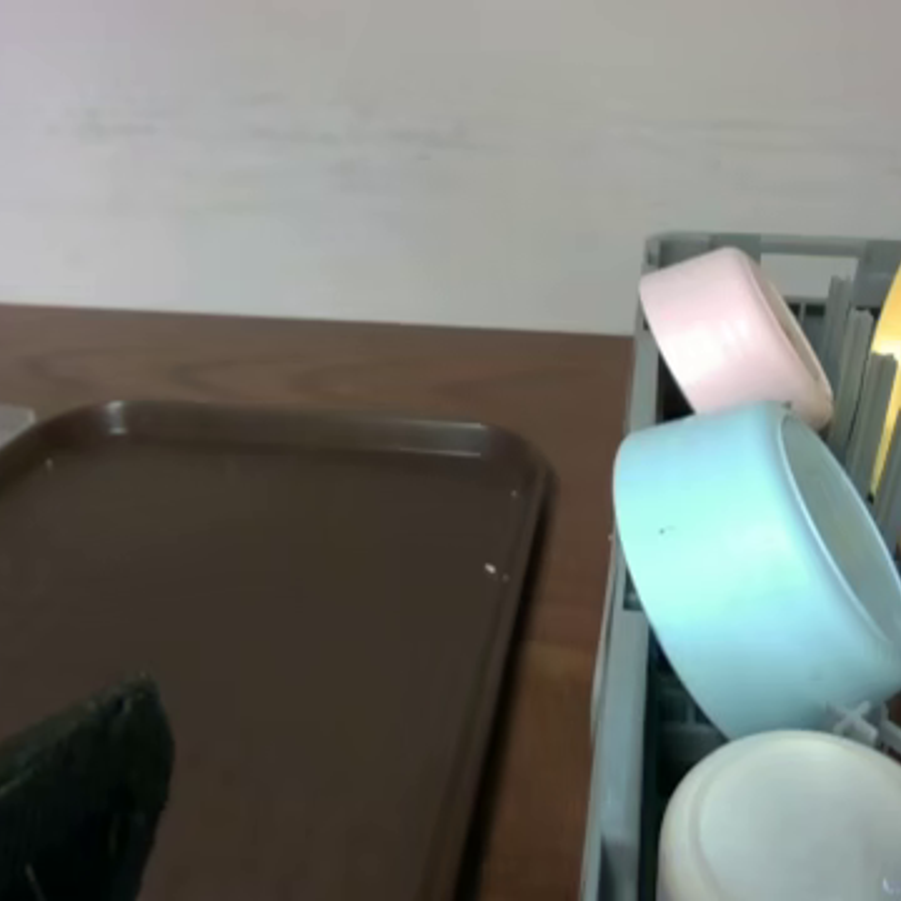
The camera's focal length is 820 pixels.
| sideways alignment to the cup | right by 47 mm |
| the rack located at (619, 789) left/right of gripper | right |
| the cup depth (from camera) | 154 mm |
| Camera frame vertical offset sign from the gripper's centerline for the rack | down |
